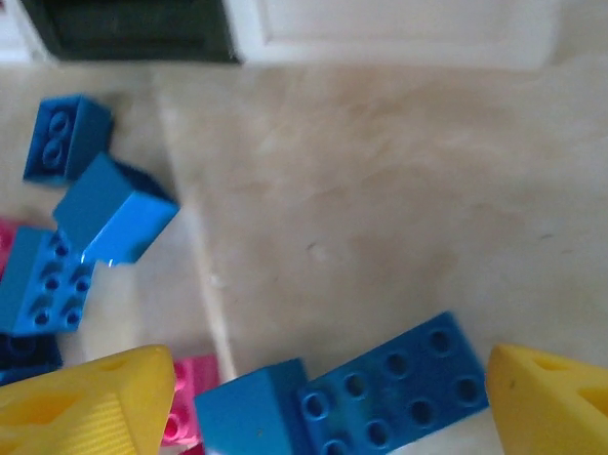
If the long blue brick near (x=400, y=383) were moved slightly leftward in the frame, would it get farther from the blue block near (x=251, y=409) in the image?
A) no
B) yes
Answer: A
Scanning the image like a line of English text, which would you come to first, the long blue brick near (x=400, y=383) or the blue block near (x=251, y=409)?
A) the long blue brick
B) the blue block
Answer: B
